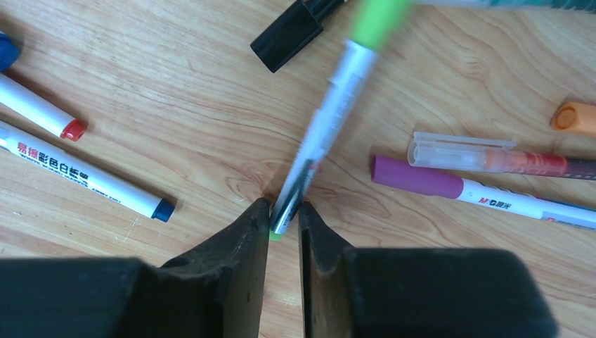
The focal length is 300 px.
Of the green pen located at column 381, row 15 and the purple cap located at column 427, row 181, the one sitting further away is the purple cap.
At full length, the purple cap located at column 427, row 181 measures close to 4.2 centimetres.
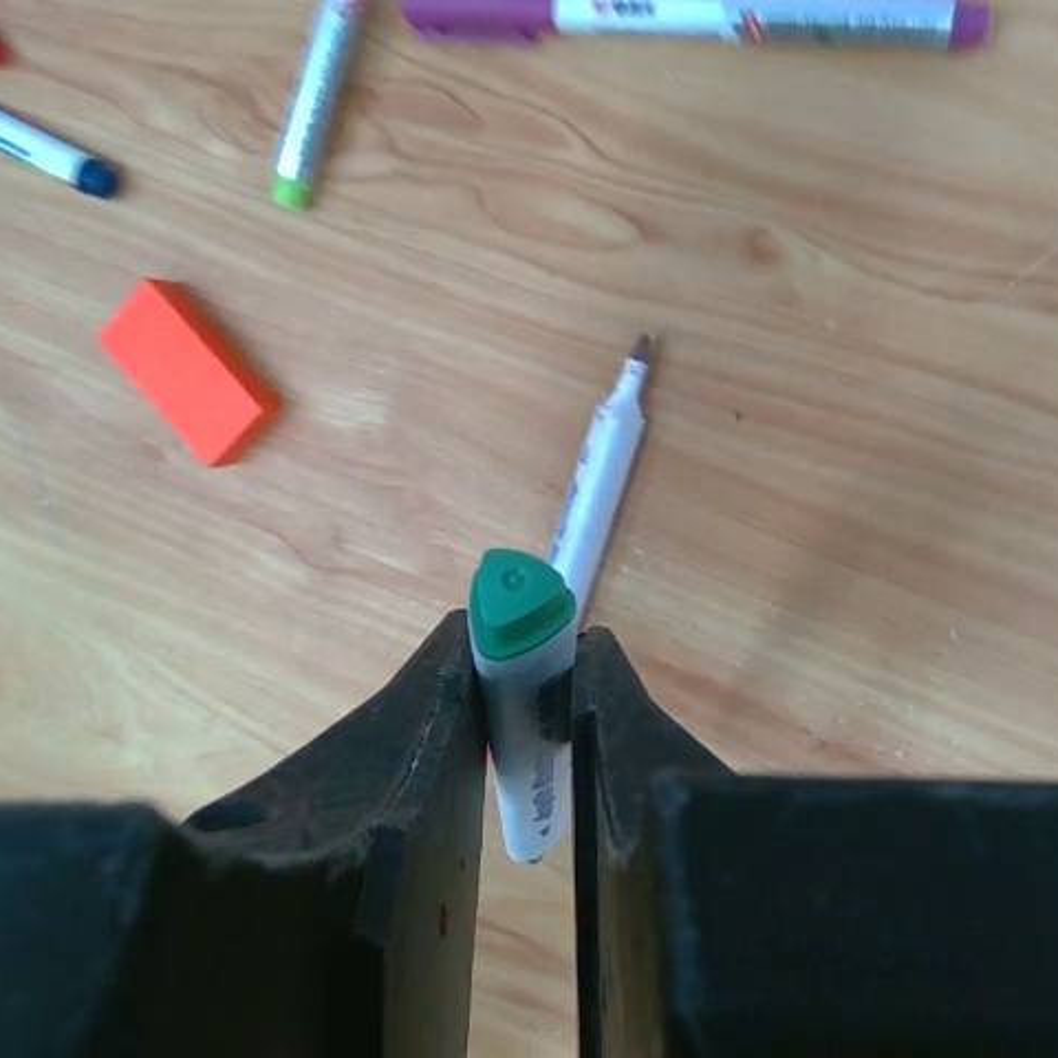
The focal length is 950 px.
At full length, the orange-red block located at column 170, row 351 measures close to 5.2 centimetres.
